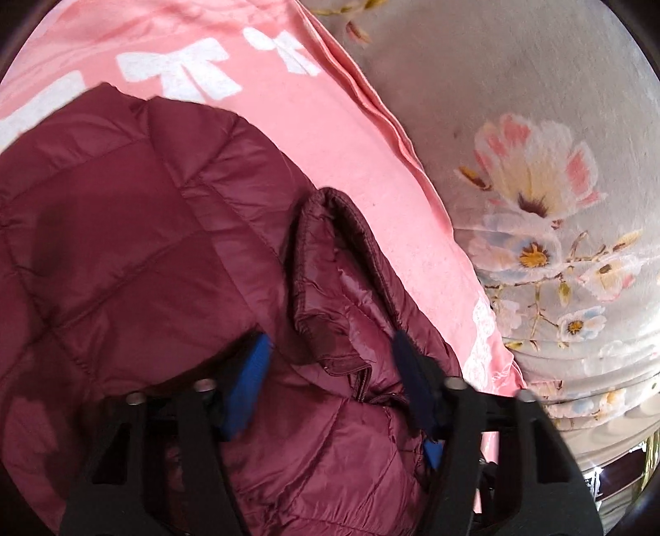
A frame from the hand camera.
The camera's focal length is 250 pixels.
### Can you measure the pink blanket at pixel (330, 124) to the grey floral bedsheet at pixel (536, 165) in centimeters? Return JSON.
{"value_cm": 26.3}

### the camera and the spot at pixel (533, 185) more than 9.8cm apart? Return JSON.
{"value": true}

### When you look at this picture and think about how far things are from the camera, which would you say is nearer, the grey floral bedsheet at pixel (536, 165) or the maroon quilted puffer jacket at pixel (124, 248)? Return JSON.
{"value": "maroon quilted puffer jacket"}

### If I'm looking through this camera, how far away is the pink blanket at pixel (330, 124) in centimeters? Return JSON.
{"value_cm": 23.8}

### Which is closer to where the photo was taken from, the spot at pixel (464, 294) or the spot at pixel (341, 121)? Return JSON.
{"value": "spot at pixel (341, 121)"}

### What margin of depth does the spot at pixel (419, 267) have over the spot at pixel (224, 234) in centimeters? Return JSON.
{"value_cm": 15.8}

